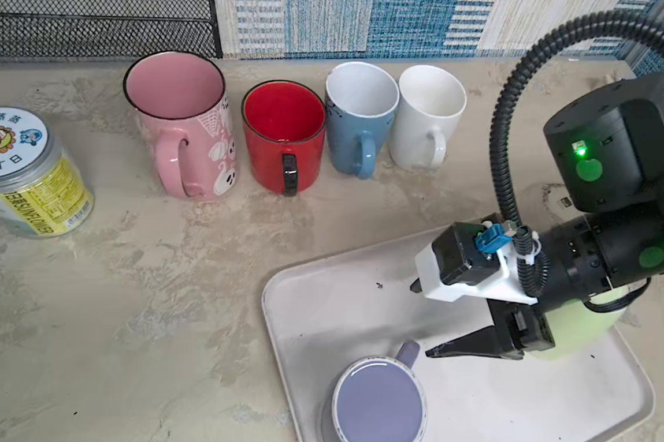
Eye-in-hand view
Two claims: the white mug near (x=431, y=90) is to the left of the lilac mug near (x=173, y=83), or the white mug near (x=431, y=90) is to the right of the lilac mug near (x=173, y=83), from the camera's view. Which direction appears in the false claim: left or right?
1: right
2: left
2
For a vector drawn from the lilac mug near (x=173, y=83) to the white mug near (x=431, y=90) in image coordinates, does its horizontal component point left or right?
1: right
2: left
1
